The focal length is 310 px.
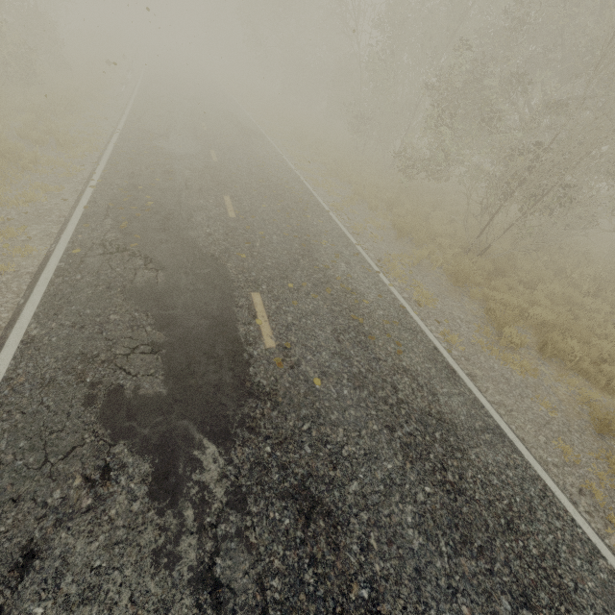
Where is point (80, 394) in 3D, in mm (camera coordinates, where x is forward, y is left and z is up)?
(3969, 2933, -1122)

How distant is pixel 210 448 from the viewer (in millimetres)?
3760

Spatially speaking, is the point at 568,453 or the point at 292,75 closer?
the point at 568,453

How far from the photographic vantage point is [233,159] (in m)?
12.8

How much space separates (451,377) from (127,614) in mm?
5477

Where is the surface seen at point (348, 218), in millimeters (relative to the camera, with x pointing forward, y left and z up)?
(11250, -1494, 3252)

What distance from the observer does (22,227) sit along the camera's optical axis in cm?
665

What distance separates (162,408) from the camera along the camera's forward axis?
4.02 m

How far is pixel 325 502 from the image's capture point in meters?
3.57

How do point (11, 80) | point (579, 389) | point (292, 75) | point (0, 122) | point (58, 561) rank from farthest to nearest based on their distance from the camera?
point (292, 75), point (11, 80), point (0, 122), point (579, 389), point (58, 561)

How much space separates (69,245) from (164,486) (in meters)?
5.51

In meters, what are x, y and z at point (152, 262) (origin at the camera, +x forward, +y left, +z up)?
(6.36, 3.21, 0.92)

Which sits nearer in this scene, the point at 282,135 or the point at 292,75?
the point at 282,135

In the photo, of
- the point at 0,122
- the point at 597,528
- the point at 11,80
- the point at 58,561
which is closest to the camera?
the point at 58,561

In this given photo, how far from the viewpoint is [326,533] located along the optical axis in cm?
333

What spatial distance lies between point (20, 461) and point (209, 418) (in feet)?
6.40

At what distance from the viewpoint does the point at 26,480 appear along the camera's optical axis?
3174 millimetres

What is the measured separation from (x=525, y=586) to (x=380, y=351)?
3479 millimetres

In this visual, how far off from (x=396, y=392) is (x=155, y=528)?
3727 mm

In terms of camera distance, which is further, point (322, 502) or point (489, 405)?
point (489, 405)

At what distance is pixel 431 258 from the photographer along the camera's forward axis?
9953 millimetres
